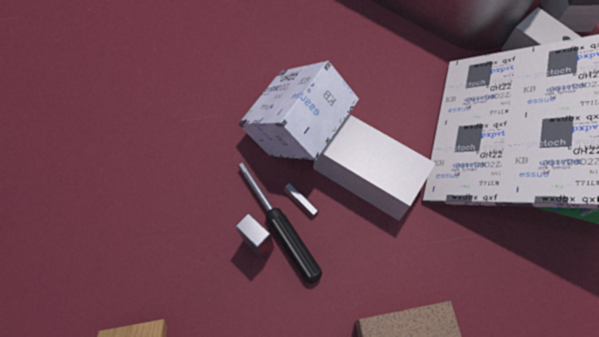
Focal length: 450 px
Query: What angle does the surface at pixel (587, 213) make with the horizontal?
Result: 90°
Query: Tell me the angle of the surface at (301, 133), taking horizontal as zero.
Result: 42°
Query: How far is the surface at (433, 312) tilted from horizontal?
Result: 0°
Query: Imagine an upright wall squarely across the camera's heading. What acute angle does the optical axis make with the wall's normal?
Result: 68°
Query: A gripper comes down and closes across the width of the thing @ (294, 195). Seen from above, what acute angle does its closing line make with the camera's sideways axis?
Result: 43°
